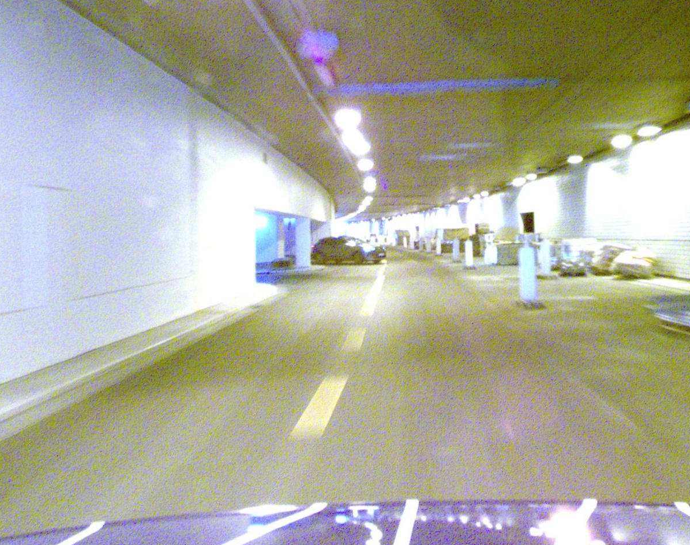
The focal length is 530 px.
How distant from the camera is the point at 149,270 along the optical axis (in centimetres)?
903

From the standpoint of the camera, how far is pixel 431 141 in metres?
15.4

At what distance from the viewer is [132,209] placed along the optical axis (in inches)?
330

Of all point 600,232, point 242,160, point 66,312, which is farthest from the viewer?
point 600,232

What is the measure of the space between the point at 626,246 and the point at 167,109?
47.8ft

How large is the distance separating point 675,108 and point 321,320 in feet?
31.3

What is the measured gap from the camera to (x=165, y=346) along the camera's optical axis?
8.28 m

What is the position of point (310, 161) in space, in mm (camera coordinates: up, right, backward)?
(4120, -1159, -19499)

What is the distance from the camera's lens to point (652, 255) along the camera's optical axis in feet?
48.5

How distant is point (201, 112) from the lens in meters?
10.9

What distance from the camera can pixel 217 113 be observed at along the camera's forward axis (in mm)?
11774

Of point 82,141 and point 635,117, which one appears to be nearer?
point 82,141

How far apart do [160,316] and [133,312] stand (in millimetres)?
859

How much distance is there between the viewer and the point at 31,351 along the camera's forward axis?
636 cm

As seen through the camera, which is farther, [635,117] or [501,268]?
[501,268]

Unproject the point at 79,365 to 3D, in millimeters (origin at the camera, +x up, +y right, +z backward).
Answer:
(-1148, -3273, -7218)

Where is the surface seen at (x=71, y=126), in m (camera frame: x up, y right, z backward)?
(1.85, -3.35, -6.97)

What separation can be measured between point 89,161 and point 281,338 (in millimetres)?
3842

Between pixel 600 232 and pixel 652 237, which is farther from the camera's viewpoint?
pixel 600 232

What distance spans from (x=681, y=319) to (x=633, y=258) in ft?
30.5

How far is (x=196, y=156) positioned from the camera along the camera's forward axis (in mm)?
10745

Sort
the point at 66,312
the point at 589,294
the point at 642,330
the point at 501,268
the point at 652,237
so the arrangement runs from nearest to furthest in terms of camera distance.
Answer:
1. the point at 66,312
2. the point at 642,330
3. the point at 589,294
4. the point at 652,237
5. the point at 501,268

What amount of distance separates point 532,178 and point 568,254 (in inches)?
400
